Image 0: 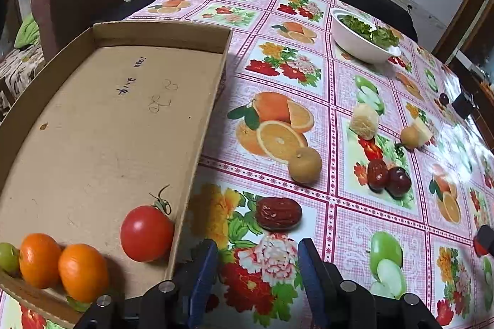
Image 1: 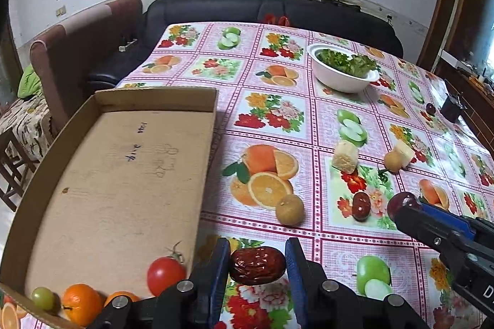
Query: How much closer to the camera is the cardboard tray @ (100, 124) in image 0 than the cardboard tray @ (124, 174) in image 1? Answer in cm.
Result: 6.0 centimeters
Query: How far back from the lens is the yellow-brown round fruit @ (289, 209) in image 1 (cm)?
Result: 19.1 centimeters
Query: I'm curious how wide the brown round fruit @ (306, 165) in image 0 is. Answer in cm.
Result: 2.6 centimeters
